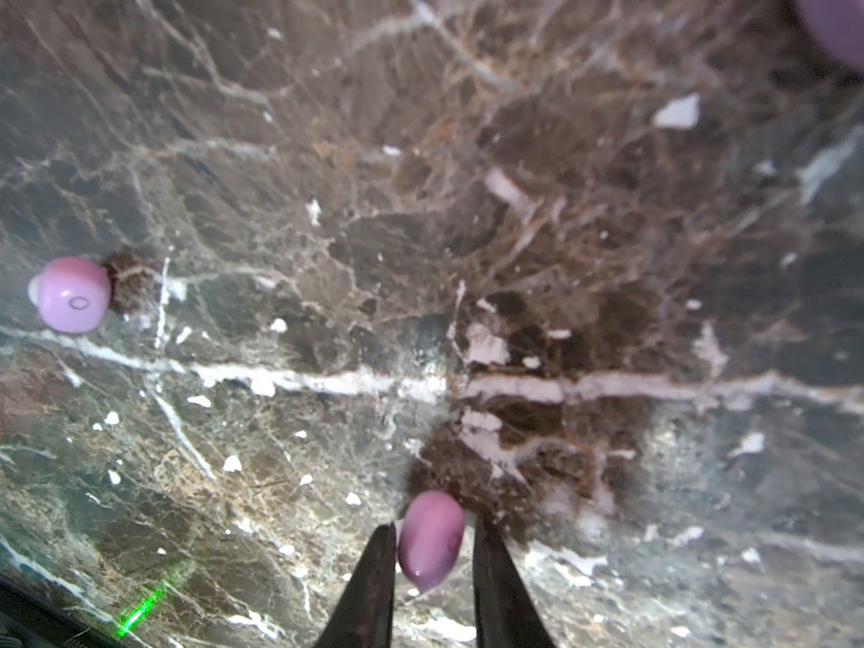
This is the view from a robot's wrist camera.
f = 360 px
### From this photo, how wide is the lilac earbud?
approximately 0.6 inches

